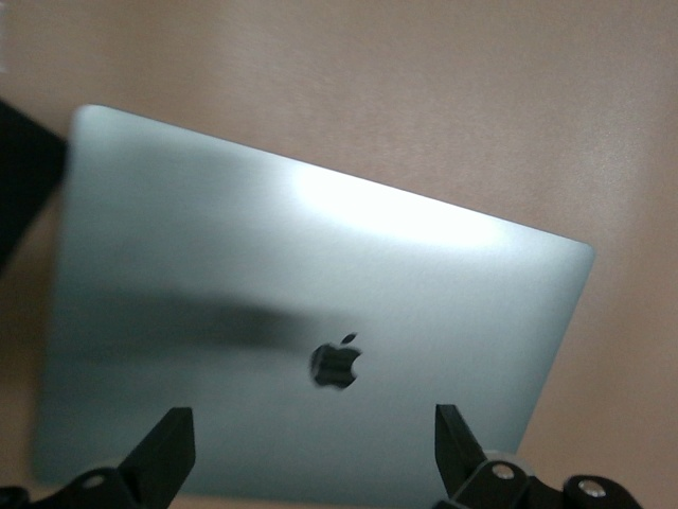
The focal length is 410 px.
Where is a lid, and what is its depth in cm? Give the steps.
Pixel: (309, 426)
Endpoints: (53, 292), (554, 354)
Size in pixels = sqrt((554 - 53)**2 + (354 - 292)**2) = 505 px
Actual size ~ 30.3 cm
Distance = focal length * actual size / size in pixels = 410 * 30.3 / 505 = 24.6 cm
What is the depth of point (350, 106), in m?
0.218
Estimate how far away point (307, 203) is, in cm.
22.1
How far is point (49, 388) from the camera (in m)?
0.218
